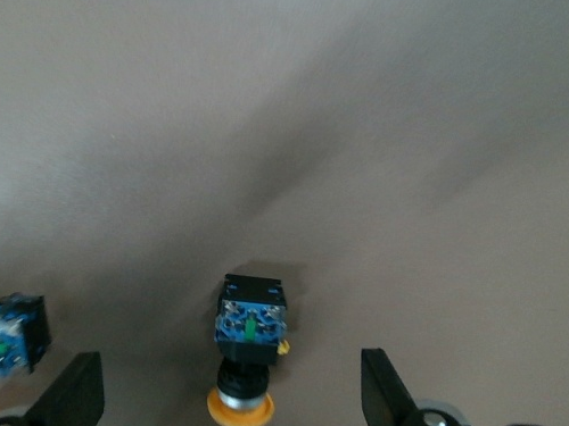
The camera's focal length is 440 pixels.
Checking: how far is the button at (249, 347) from my camera right now, in mm? A rough figure will do. Tell me briefly.
=> The button at (249, 347) sits about 234 millimeters away.
From where this photo was taken, how far away is the surface at (552, 340), in mm? A rough figure will do. Tell me briefly.
=> Maybe 278 millimeters.
What's the camera depth reading for the surface at (32, 258), in mm? A rough figure will do. Tell me briefly.
=> Roughly 242 millimeters from the viewpoint.
Who is nearer to the camera, the surface at (39, 287) or the surface at (275, 66)? Tell me briefly.
=> The surface at (275, 66), I think.
What is the depth separation between the surface at (67, 400) and the surface at (467, 115), the farther of the two, in mm? A rough figure will do. Tell me briefly.
=> Roughly 107 millimeters.
